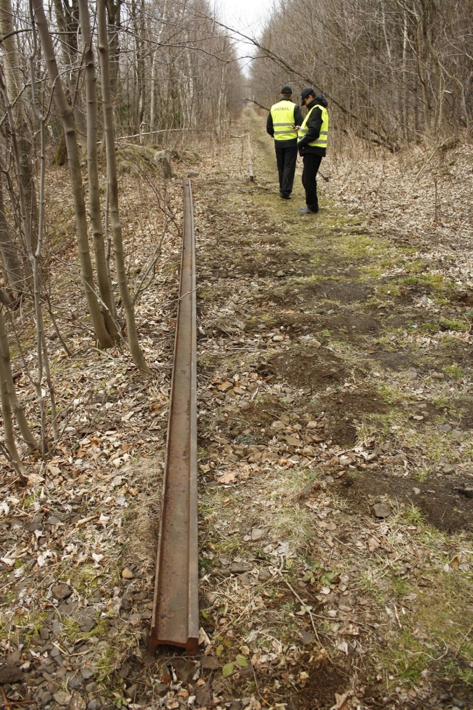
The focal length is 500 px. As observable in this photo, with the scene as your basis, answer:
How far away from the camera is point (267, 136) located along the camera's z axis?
1234 inches

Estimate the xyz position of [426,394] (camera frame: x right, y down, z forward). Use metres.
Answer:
(1.61, 0.34, 4.29)

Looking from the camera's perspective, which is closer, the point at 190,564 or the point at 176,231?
the point at 190,564

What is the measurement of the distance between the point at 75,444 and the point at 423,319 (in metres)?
3.85

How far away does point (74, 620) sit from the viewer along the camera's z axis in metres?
2.53

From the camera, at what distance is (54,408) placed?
373 cm

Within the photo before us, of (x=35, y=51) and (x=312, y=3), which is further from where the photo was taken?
(x=312, y=3)

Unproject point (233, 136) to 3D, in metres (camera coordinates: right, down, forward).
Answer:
(-0.18, -12.78, 29.50)

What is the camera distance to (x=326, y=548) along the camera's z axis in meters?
2.92

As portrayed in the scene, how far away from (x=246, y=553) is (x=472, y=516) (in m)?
1.40

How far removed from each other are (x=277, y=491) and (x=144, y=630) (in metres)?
1.21

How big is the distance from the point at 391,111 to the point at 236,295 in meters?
12.2

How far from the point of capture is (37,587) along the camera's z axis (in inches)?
106

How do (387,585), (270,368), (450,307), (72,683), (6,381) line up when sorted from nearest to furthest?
(72,683) → (387,585) → (6,381) → (270,368) → (450,307)

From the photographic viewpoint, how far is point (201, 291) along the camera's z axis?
657cm

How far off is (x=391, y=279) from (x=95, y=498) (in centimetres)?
489

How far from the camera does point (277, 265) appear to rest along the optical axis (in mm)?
7449

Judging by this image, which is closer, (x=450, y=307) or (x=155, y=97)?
(x=450, y=307)

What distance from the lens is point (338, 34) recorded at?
1702 centimetres

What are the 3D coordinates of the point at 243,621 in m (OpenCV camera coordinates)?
(0.03, 1.33, 2.52)

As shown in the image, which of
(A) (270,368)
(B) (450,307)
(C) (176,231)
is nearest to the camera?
(A) (270,368)

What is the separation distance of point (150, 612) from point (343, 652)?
0.96m

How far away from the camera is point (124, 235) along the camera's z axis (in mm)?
9750
